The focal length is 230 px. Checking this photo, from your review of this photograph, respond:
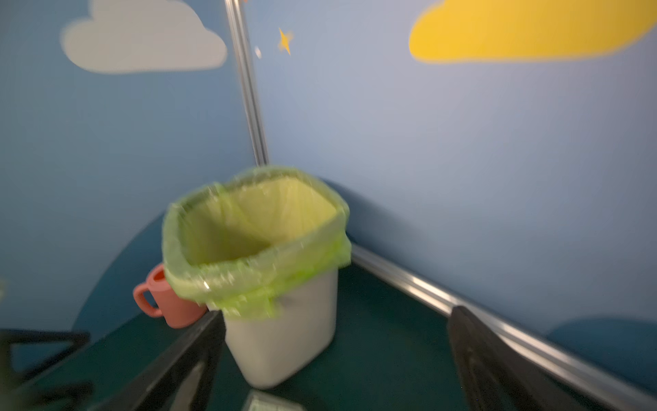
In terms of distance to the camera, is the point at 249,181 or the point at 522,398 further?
the point at 249,181

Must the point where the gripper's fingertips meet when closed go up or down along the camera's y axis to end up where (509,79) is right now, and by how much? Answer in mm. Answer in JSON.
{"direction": "up", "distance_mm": 188}

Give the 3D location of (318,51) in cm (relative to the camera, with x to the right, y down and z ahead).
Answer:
(-2.6, -27.3, 49.4)

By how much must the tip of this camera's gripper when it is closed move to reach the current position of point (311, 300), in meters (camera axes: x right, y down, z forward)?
(-0.029, 0.117, 0.273)

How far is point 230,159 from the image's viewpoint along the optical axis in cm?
69.4

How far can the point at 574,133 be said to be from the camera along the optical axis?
0.293 metres

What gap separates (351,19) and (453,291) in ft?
1.808

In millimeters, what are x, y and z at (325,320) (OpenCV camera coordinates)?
(-9, 229, 425)

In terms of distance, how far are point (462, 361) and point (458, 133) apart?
36.4 centimetres

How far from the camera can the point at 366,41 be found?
16.45 inches

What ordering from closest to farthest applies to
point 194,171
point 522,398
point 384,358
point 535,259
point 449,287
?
point 522,398 → point 535,259 → point 384,358 → point 449,287 → point 194,171

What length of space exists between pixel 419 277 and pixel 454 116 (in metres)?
0.320

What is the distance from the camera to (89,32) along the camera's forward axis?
1.417 ft

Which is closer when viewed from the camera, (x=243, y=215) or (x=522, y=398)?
(x=522, y=398)

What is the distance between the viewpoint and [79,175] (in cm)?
46.5

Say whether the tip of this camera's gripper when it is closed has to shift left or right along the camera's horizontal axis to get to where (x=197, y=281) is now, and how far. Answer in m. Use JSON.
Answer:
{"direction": "left", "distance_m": 0.146}

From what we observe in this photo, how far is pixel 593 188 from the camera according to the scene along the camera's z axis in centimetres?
30.2

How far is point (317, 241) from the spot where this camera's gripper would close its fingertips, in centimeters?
21.5

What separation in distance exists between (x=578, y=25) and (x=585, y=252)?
28.4 cm

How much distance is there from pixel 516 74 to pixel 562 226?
21.9cm

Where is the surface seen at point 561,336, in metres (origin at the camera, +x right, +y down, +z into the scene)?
(0.393, 0.237, 0.393)

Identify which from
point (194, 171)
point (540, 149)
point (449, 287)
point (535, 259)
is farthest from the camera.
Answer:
point (194, 171)

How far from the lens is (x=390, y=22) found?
37.9cm

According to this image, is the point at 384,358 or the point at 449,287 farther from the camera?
the point at 449,287

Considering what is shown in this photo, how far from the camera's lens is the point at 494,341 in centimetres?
7.3

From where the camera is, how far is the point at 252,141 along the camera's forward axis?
0.736 metres

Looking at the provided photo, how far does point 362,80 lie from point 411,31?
0.115 meters
